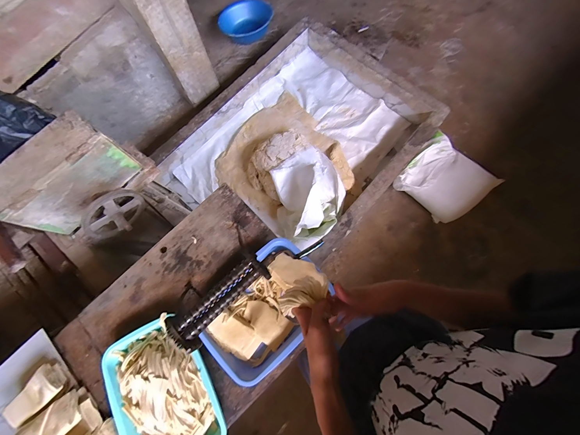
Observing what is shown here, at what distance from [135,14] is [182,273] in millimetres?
1408

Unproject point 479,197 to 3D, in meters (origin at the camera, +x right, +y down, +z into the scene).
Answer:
(1.116, -0.119, 1.503)

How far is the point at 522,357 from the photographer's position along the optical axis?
0.253 metres

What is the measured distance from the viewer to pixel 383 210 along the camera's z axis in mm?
1593

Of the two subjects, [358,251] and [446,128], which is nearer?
[358,251]

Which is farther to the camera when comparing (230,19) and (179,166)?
(230,19)

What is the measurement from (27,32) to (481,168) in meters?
2.364

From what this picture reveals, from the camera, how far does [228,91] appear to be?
5.225ft

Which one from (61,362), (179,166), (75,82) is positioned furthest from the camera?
(179,166)

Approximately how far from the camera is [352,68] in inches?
67.07

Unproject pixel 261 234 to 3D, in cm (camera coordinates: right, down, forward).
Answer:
(-7.8, 4.7, 69.1)

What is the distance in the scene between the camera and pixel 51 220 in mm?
813

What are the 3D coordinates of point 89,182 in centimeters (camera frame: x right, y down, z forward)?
(-64.9, -11.4, 82.2)

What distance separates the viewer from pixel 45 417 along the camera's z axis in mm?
558

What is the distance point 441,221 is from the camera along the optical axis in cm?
154.2

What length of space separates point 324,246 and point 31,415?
1079 millimetres

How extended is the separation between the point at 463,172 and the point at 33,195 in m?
1.960

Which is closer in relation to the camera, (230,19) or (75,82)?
(75,82)

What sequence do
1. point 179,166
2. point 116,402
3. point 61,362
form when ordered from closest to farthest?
point 116,402, point 61,362, point 179,166

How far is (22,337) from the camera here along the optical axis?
1.076m

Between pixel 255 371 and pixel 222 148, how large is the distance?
1405mm

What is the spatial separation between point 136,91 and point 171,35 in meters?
0.414

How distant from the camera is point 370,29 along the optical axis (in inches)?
67.68
